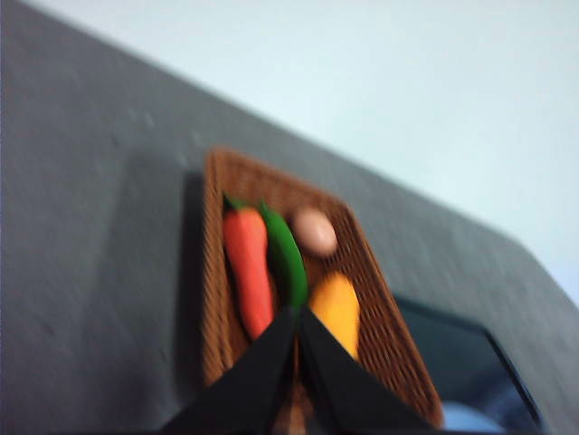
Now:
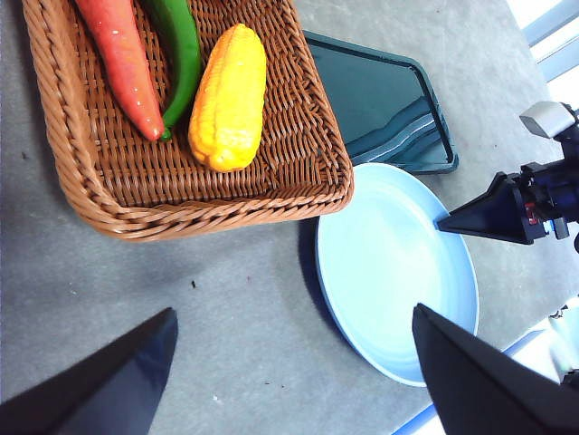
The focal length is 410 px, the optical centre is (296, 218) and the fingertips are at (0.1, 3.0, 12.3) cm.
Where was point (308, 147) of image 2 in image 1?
[396, 377]
